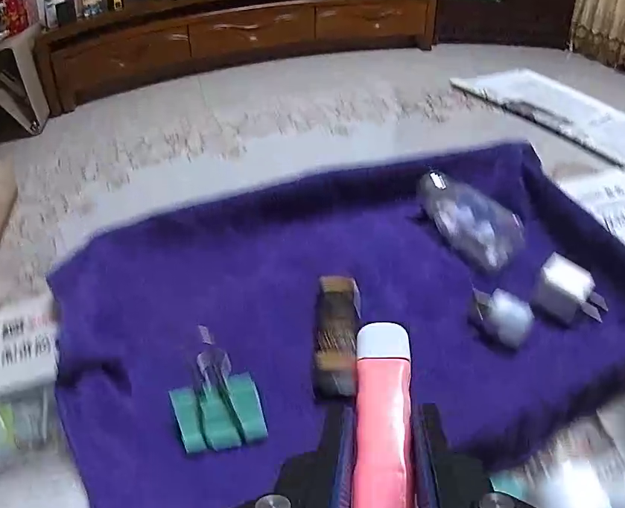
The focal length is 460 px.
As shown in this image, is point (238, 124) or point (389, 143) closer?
point (389, 143)

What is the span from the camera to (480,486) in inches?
3.00

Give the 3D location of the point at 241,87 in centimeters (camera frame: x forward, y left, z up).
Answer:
(175.7, 29.9, 67.2)

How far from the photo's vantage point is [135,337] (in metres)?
0.255

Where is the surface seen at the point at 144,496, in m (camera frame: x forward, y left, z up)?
(0.164, 0.074, -0.098)

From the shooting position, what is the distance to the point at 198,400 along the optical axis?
0.204 m

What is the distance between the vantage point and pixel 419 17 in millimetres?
2020

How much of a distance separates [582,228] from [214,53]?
1926 mm

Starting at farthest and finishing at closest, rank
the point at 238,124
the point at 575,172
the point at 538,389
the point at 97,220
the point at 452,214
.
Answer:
the point at 238,124 > the point at 575,172 > the point at 97,220 > the point at 452,214 > the point at 538,389

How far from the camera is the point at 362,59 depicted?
6.478 ft

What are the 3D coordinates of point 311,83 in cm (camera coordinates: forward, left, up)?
(174.9, 1.9, 68.4)

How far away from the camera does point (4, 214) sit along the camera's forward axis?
15.09 inches

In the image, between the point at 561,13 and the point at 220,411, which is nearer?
the point at 220,411

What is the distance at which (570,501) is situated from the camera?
166 millimetres

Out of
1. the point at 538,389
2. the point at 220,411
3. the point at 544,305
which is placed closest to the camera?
the point at 538,389

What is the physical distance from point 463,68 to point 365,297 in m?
1.995

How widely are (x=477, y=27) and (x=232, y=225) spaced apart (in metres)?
2.447

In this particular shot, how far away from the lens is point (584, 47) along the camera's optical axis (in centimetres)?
230.7

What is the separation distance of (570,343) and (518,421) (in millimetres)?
93

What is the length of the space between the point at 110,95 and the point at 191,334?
6.464 ft

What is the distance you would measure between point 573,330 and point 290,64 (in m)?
1.942

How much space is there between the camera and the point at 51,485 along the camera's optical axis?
0.628 ft

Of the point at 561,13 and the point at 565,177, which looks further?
the point at 561,13
